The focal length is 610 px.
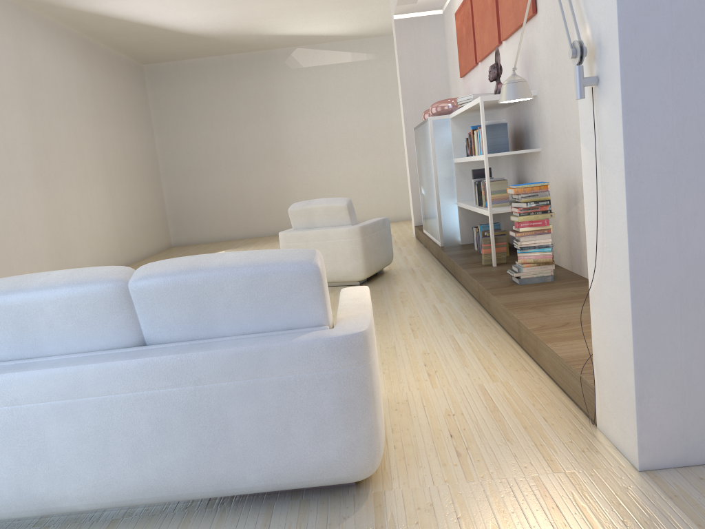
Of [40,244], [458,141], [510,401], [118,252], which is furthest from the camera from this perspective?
[118,252]

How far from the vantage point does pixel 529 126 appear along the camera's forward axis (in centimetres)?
522

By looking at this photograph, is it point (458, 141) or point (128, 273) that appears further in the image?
point (458, 141)

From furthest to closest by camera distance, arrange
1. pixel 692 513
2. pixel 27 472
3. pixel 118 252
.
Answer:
pixel 118 252 → pixel 27 472 → pixel 692 513

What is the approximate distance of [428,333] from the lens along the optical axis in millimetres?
3931

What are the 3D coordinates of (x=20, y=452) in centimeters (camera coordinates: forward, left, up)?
(200, 109, -62)

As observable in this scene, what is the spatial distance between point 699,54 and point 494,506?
150 centimetres

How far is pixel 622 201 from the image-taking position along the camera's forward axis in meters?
1.90

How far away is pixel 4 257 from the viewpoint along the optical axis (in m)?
6.55

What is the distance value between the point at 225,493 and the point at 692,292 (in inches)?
65.0

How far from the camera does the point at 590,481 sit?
1.99 meters

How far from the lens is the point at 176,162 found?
478 inches

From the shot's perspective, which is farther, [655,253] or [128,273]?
[128,273]

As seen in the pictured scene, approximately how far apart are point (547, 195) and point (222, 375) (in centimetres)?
297

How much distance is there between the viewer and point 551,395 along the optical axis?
8.91 feet

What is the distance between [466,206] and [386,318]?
209 centimetres

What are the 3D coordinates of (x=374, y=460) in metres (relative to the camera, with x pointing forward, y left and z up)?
(2.04, -0.07, -0.65)

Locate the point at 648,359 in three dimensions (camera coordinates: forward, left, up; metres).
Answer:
(1.96, -0.95, -0.30)

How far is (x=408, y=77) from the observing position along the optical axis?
897cm

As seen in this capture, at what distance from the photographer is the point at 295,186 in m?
12.2

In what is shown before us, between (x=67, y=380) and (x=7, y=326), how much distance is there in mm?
296

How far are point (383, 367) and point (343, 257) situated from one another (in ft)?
8.16

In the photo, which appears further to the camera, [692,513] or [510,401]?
[510,401]
